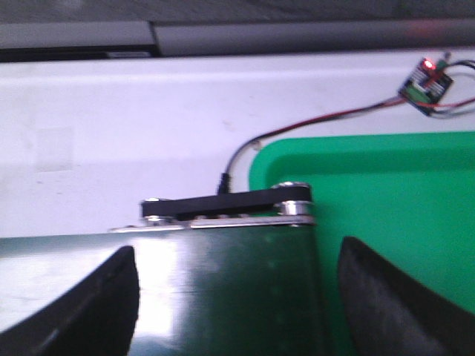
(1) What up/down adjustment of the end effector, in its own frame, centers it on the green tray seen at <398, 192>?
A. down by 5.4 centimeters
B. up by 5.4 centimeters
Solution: A
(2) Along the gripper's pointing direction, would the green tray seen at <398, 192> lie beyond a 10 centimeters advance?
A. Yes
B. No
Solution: A
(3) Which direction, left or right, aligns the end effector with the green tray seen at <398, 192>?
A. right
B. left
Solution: A
